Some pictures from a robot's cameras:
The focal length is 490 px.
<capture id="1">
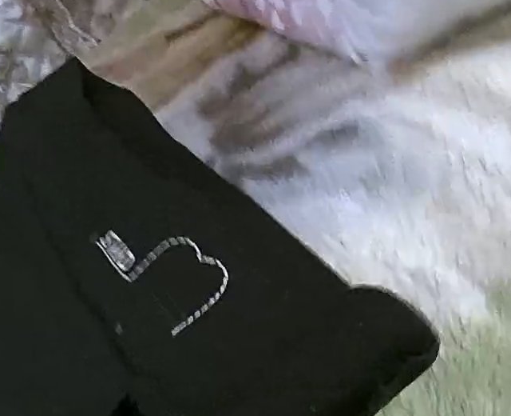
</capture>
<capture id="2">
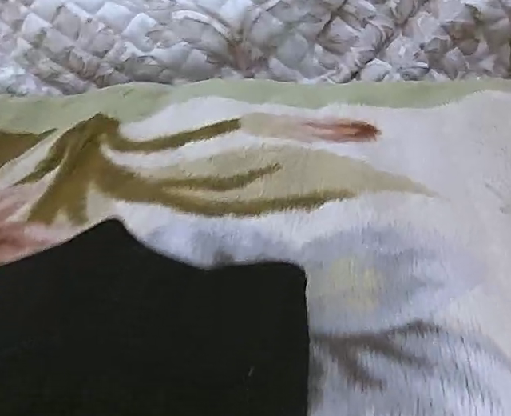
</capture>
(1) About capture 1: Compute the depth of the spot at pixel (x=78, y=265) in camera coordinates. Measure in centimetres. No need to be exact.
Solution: about 17 cm
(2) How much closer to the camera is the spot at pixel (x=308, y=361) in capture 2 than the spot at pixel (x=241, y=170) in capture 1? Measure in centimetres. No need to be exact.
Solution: 4 cm
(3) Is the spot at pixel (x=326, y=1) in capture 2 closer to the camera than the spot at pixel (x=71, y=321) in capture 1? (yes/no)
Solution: no
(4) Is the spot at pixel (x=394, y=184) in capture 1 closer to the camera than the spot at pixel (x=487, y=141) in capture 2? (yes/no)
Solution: yes
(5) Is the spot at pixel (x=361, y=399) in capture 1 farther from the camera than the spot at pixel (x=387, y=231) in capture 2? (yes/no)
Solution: no
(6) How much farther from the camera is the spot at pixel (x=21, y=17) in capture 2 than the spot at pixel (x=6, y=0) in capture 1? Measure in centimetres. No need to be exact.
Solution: 6 cm
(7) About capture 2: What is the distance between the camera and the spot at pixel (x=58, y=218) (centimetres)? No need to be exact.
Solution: about 31 cm
